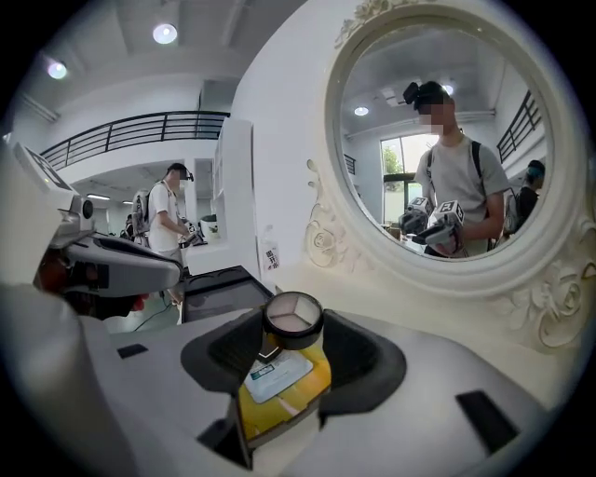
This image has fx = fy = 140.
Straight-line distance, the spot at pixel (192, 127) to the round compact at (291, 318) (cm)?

388.1 centimetres

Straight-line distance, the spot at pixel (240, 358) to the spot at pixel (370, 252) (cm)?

27.2 centimetres

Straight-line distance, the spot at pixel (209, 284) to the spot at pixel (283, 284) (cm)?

21.5 centimetres

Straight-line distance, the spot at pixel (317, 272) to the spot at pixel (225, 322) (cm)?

35.2 centimetres

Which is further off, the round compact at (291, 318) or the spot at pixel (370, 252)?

the spot at pixel (370, 252)

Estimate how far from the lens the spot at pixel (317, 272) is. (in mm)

401 millimetres

